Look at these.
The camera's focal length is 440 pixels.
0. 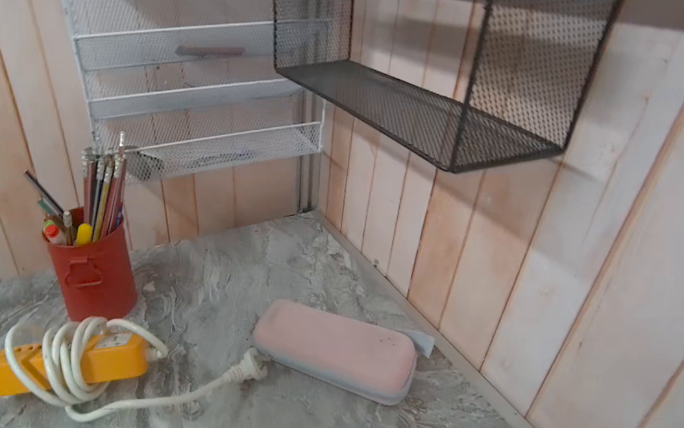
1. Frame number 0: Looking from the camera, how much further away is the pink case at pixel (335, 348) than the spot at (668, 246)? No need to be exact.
0.10 meters
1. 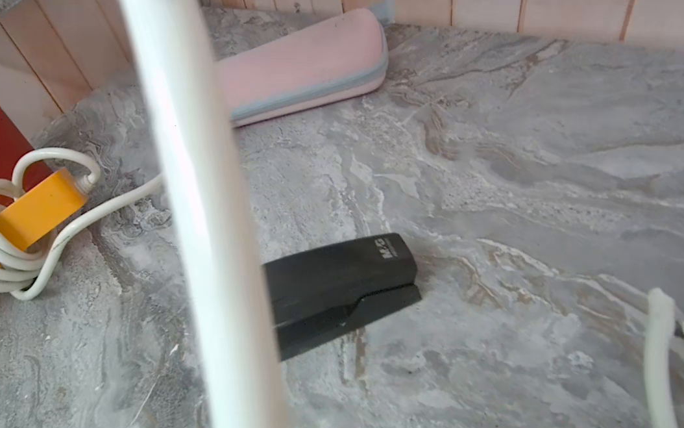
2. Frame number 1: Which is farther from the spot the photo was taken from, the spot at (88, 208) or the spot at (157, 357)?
the spot at (88, 208)
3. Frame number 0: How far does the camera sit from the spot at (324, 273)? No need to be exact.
0.64 meters
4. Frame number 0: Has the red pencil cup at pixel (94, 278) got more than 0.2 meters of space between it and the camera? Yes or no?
yes
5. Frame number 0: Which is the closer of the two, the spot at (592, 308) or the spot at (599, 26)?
the spot at (599, 26)
